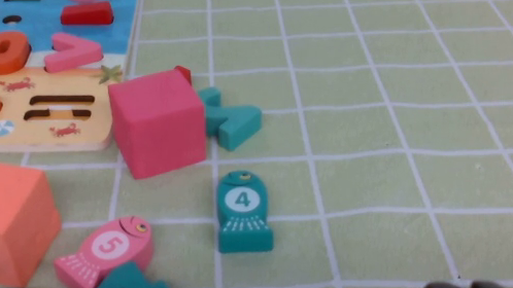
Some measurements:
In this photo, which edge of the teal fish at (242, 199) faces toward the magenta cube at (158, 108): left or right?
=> left
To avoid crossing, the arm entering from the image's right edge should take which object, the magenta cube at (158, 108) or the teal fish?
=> the teal fish
